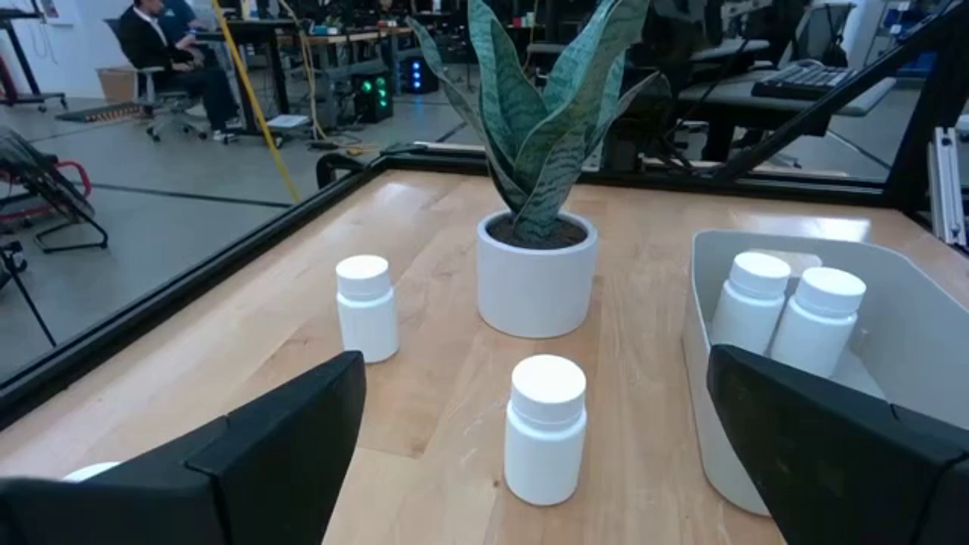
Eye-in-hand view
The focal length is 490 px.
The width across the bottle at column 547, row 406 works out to 3.8 centimeters.
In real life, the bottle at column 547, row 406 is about 7.9 centimeters long.
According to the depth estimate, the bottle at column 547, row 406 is 22.7 centimeters from the camera.
